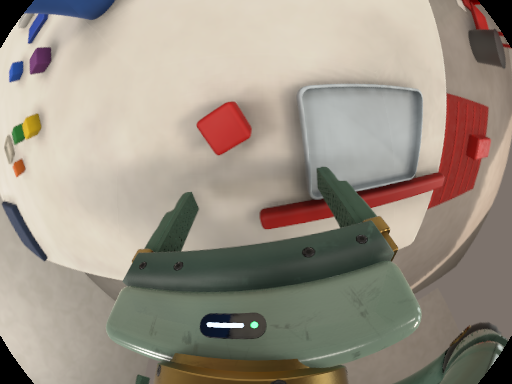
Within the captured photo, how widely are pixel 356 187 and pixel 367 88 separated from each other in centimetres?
10.2

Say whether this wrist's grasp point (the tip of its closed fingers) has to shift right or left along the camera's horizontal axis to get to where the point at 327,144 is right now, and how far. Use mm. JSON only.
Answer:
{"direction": "right", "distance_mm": 69}

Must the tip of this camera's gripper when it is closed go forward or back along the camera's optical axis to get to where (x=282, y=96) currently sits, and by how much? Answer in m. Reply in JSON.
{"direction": "back", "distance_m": 0.018}

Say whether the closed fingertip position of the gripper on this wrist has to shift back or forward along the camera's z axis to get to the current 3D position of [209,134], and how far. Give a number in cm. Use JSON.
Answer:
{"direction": "back", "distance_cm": 3.2}

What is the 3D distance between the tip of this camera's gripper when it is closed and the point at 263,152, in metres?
0.036

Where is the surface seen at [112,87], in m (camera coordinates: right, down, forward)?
(-0.151, -0.110, 0.119)

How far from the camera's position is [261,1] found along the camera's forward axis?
8.8 cm

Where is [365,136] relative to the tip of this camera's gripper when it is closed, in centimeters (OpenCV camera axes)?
(11.1, -5.3, -0.6)

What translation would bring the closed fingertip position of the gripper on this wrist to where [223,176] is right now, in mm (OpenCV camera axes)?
(-31, -13, 21)

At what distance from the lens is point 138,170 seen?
168mm

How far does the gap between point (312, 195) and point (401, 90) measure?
0.498ft

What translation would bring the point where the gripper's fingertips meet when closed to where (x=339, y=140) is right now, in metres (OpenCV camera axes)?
(0.081, -0.047, -0.002)

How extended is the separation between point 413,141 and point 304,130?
0.145 m

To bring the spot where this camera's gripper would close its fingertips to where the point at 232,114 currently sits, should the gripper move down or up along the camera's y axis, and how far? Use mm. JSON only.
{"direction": "up", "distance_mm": 52}

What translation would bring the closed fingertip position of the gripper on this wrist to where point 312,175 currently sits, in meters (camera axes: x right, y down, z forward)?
(0.058, -0.014, 0.017)

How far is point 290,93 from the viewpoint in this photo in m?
0.133

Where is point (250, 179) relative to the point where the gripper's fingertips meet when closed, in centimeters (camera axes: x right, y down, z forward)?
(-0.4, -1.0, 2.2)

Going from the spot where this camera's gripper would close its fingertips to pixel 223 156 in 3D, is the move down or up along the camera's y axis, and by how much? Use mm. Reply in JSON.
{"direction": "up", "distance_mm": 31}

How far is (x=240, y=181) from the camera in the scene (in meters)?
0.176

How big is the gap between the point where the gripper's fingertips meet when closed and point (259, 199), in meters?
0.036
